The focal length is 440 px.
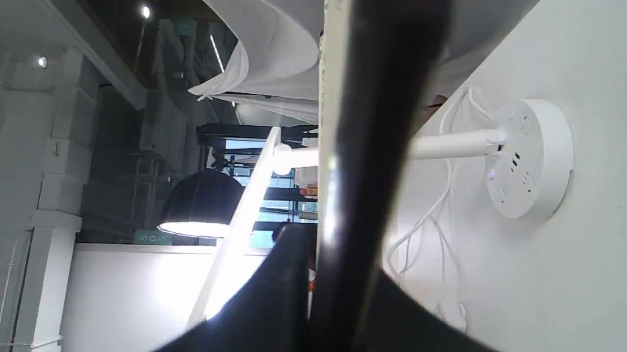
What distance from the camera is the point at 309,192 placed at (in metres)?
3.061

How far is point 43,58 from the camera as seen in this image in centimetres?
362.5

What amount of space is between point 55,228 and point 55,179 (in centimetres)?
36.9

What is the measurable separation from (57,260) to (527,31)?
3511 millimetres

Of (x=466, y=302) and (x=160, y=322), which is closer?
(x=466, y=302)

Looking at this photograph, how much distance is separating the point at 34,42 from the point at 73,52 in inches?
10.91

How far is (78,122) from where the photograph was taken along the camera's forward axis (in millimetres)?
3576

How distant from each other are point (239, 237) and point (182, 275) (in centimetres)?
351.4

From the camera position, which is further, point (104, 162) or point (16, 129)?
point (104, 162)

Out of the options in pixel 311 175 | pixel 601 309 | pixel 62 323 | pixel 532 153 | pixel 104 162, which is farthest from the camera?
pixel 104 162

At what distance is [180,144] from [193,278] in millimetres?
2192

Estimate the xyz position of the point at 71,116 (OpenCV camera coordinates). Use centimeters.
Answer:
(-192.2, -26.8, 350.6)

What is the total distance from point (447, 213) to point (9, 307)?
3.232 meters

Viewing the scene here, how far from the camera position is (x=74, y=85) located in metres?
3.615

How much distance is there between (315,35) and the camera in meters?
1.939

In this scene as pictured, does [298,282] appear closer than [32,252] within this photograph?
Yes

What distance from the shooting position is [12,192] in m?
3.230

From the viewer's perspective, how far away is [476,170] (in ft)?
2.322

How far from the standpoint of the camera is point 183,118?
5.495 m

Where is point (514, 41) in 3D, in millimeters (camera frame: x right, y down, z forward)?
(265, -147, 603)

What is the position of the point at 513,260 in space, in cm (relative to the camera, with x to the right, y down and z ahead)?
(25.4, 14.3, 58.2)

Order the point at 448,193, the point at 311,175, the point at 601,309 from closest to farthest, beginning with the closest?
the point at 601,309 < the point at 448,193 < the point at 311,175

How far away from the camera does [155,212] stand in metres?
4.818
